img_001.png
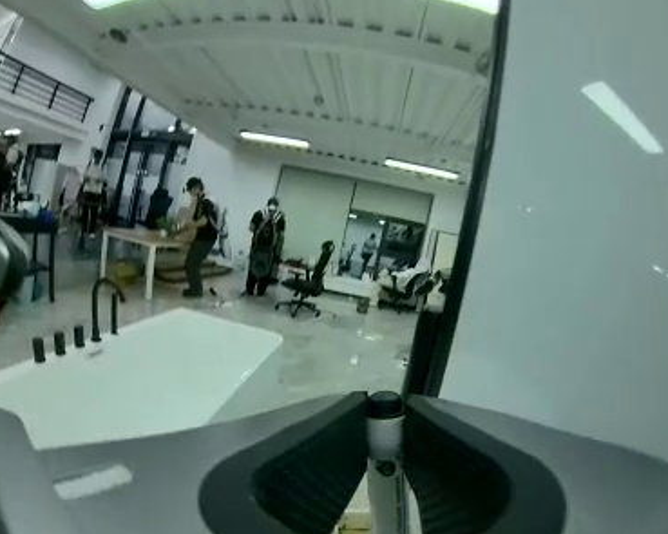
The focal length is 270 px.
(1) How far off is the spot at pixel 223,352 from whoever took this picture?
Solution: It's roughly 1.34m from the lens.
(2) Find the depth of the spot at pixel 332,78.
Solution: Somewhere near 2.75m.
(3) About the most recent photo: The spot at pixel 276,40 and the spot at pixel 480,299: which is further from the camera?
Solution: The spot at pixel 276,40, it's more distant.
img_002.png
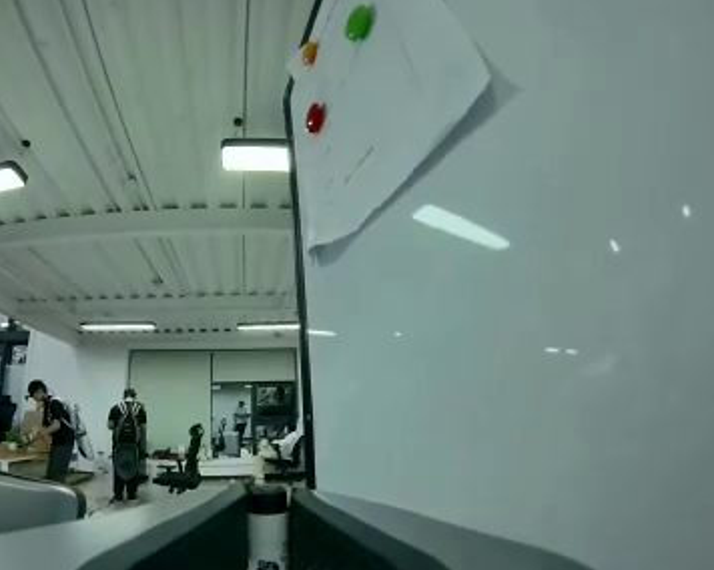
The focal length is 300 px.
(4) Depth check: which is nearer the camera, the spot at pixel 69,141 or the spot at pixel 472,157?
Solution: The spot at pixel 472,157 is closer.
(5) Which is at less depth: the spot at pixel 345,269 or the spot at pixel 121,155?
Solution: The closer one is the spot at pixel 345,269.
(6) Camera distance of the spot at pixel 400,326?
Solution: The spot at pixel 400,326 sits about 0.16m away.
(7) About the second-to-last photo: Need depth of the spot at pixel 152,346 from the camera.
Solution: Maybe 1.23m.
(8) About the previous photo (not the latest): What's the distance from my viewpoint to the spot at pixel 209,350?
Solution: About 1.33m.
